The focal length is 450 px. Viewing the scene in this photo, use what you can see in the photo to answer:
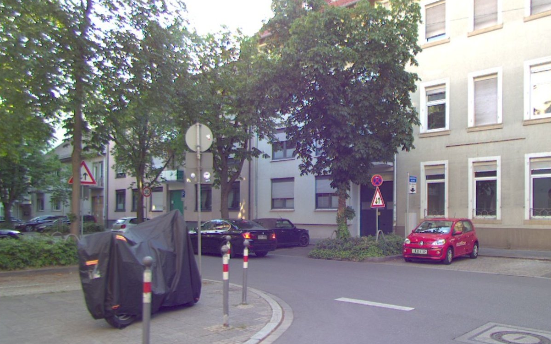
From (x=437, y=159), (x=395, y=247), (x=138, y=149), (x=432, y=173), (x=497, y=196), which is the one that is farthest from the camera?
(x=138, y=149)

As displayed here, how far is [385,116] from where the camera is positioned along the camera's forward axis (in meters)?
15.9

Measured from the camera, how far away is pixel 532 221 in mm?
17394

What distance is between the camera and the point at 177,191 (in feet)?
121

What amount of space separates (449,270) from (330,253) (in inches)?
209

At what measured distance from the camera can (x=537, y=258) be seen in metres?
14.3

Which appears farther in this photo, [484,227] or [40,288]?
[484,227]

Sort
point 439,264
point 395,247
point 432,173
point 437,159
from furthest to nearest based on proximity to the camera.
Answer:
1. point 432,173
2. point 437,159
3. point 395,247
4. point 439,264

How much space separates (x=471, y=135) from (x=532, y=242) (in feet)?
17.0

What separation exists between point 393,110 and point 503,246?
7.12m

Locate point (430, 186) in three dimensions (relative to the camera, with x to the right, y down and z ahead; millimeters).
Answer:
(8546, 770, 24275)

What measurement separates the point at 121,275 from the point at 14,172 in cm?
4509

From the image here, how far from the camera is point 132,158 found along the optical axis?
28853mm

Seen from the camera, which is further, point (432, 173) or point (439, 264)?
point (432, 173)

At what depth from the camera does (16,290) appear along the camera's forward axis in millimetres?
8970

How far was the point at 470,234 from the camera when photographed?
52.0ft

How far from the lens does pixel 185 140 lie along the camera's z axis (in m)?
10.2

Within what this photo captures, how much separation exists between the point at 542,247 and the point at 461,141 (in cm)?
568

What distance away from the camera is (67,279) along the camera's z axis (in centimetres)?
1081

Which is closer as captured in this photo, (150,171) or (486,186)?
(486,186)

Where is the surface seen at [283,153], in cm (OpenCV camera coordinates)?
(58, -106, 2824)

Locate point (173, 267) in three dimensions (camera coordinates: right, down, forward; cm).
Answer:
(-155, 141, 699)

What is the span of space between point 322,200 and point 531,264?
14.0 meters
